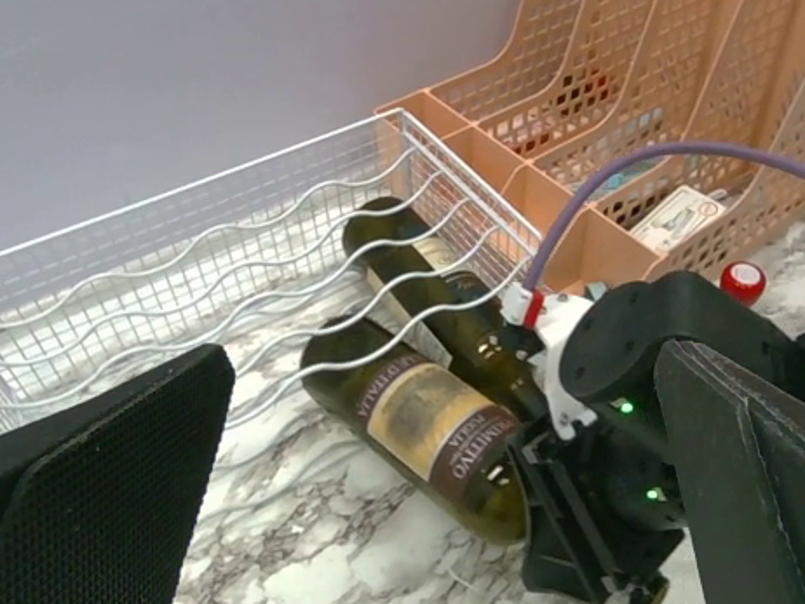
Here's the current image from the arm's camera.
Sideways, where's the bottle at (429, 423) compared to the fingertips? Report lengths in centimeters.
Something like 2.4 centimeters to the left.
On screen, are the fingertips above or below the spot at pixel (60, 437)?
In the image, the fingertips are above the spot at pixel (60, 437).
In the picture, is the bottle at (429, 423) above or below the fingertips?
In the picture, the bottle at (429, 423) is below the fingertips.
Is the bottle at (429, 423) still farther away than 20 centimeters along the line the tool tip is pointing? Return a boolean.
False
